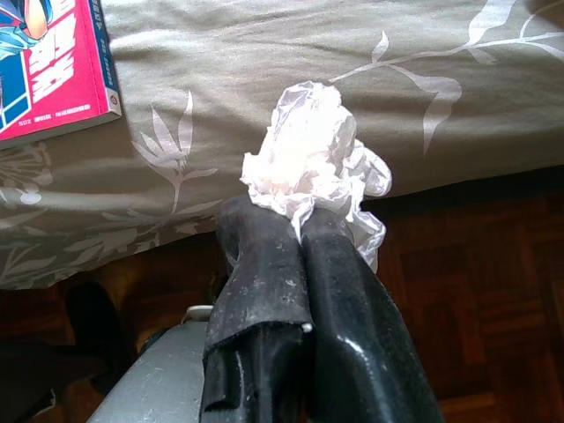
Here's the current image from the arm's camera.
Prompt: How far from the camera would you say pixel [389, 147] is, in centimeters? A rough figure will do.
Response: ~25cm

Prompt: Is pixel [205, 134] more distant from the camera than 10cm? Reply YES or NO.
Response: YES

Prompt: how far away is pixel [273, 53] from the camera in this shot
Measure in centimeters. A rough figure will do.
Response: ~22cm

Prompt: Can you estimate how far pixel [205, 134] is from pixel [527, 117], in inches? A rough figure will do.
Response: ~9in

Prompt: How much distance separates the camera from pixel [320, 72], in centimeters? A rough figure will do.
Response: ~22cm

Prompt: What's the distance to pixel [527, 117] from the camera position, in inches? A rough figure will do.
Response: ~10in

